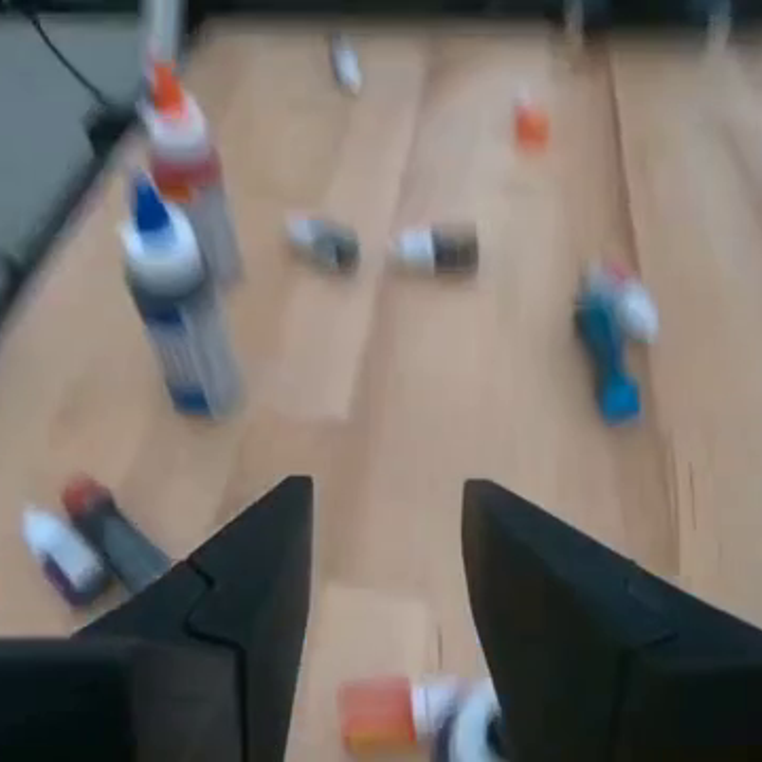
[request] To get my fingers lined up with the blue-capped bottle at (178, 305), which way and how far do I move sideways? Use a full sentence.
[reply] Taken left-right from the claw, the blue-capped bottle at (178, 305) is located 0.073 metres left.
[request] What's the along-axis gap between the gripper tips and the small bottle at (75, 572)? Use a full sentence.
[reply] Measured along the approach axis, the fingertips are short of the small bottle at (75, 572) by 0.121 metres.
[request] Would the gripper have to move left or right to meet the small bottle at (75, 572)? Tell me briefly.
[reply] The small bottle at (75, 572) lies to the gripper's left.
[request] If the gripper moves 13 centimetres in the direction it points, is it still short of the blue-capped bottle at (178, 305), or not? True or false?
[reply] true
